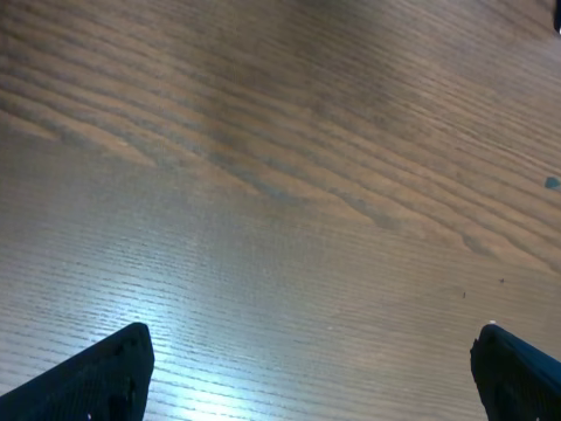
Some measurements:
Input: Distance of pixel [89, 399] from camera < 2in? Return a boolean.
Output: false
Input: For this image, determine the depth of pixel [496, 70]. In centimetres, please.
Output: 29.9cm
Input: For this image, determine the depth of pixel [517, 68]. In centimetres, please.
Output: 30.2cm
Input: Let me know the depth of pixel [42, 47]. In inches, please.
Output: 9.7in
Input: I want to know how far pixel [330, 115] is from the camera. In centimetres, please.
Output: 27.8cm
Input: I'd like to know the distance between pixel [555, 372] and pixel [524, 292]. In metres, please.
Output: 0.301m
